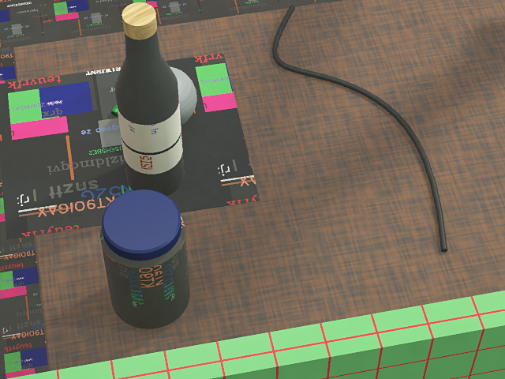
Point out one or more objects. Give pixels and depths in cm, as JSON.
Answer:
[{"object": "jar", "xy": [145, 258], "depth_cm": 102.4}]

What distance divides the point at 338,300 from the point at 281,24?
0.37 meters

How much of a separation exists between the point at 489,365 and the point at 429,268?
0.53 m

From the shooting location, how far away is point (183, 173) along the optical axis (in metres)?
1.22

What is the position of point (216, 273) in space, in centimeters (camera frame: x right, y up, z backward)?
(-3.5, -8.2, -115.7)

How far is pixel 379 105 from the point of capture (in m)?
1.29

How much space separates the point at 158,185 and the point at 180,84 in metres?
0.11

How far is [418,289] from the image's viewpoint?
1.15 metres

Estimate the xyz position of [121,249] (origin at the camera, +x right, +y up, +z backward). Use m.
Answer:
(-0.113, -0.052, -1.019)

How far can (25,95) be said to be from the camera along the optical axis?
129.9cm

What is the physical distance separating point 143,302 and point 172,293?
28mm

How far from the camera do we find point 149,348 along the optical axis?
110.5 centimetres

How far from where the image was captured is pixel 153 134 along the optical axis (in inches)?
44.62

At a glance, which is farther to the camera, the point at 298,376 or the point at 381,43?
the point at 381,43

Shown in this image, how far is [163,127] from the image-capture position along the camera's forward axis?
113.1cm

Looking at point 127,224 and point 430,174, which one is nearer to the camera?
point 127,224

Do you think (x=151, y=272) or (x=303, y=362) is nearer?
(x=303, y=362)

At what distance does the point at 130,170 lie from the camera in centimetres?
119.3
